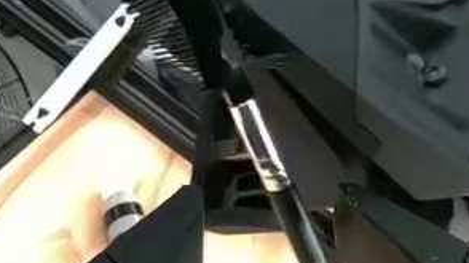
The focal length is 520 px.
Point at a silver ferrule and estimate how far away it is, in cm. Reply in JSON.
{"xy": [251, 125], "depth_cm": 10.5}
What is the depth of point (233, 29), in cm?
10.5
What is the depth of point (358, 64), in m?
0.110
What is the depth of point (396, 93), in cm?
11.7
